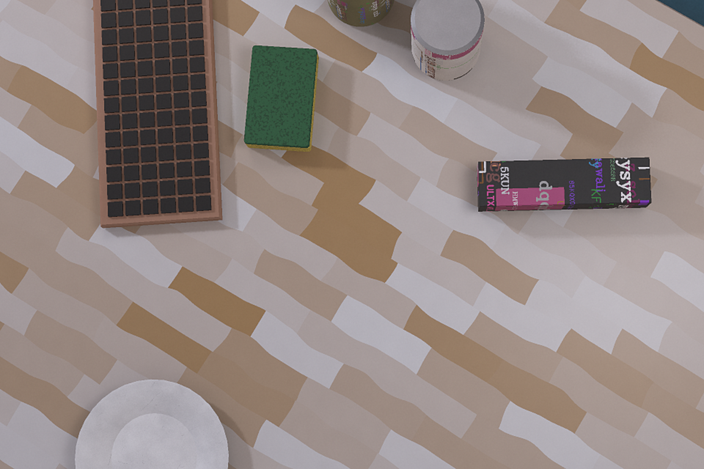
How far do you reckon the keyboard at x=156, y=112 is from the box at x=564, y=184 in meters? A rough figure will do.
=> 0.4 metres
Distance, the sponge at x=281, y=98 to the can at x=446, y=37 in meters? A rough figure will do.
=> 0.2 metres
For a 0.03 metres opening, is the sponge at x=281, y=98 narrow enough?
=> No
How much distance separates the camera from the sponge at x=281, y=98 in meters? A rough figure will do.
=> 1.4 metres
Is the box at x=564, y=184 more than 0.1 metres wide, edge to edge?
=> No
